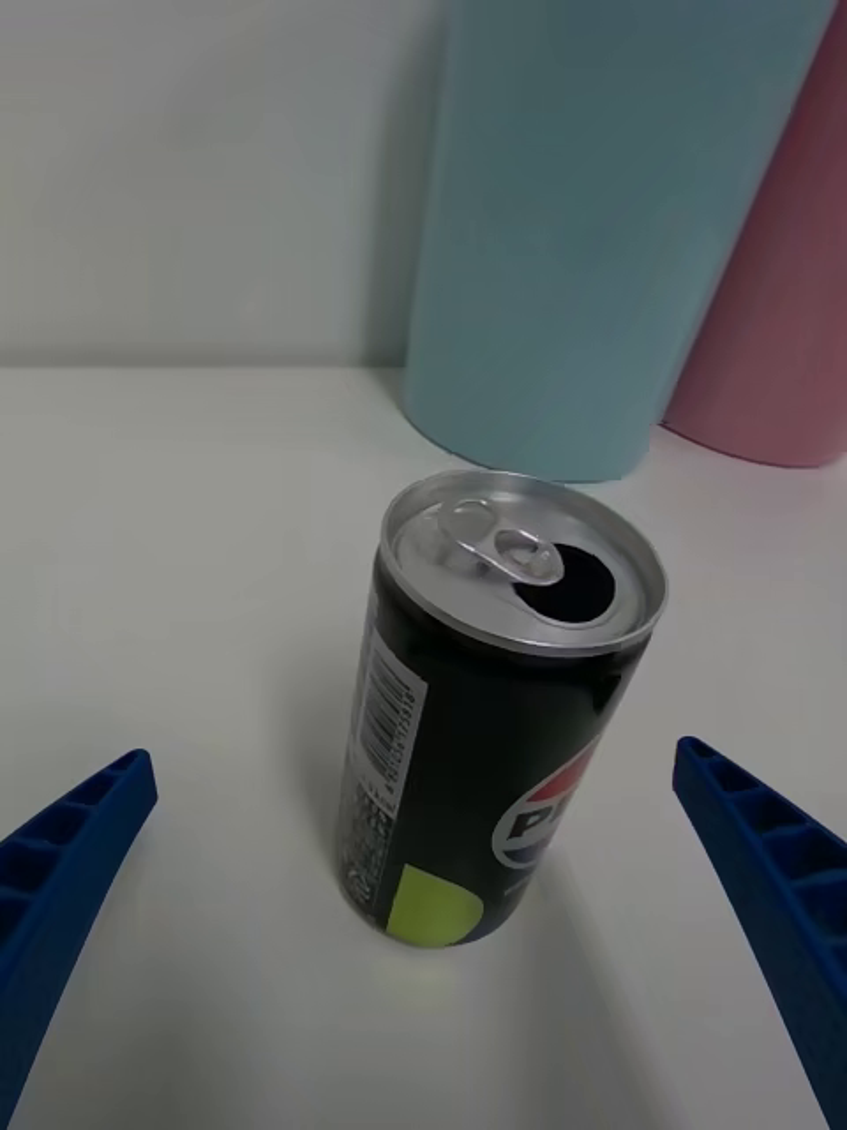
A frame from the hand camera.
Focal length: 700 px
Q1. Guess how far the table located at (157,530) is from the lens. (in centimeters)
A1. 28.5 centimeters.

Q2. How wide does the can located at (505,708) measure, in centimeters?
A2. 4.7 centimeters.

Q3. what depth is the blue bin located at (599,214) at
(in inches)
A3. 11.3 inches.

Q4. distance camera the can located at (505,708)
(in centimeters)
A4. 11.5 centimeters.

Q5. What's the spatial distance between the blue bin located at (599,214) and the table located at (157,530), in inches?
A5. 8.9 inches.

